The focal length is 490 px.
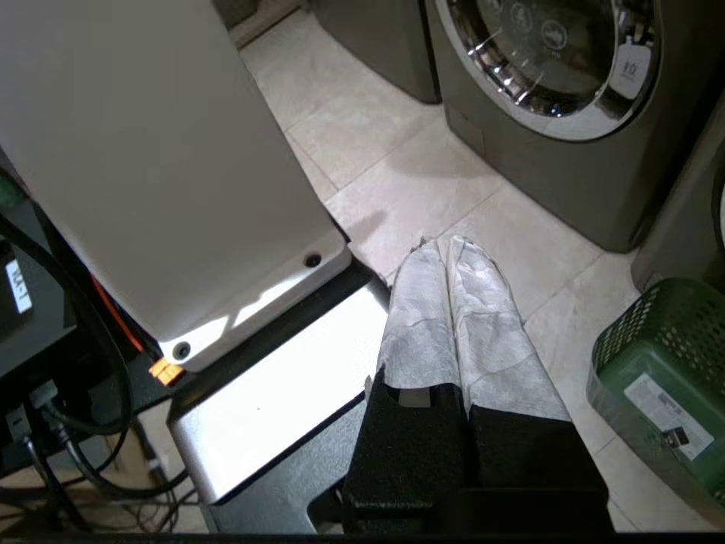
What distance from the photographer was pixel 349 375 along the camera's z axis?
26.4 cm

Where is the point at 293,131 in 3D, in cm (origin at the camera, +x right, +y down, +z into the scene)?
(-22.7, -46.5, 165.1)

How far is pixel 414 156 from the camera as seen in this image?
4.851 ft

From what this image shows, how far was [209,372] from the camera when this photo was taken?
0.303 meters

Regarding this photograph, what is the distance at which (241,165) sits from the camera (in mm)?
246

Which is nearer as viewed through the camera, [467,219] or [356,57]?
[467,219]

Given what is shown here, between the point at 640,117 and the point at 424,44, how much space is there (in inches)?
28.09

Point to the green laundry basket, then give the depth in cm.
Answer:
(720, 401), 96.5 cm

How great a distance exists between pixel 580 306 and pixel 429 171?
582 millimetres

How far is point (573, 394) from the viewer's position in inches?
42.88

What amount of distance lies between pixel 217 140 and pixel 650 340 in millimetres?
1117

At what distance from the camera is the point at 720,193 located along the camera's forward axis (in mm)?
706

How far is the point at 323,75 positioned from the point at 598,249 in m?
1.093

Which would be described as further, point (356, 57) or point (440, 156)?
point (356, 57)

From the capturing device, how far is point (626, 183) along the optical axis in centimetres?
93.3

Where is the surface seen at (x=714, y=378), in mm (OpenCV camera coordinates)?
(727, 219, 948)

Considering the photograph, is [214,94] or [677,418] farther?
[677,418]

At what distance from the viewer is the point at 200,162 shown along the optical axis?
0.234 m
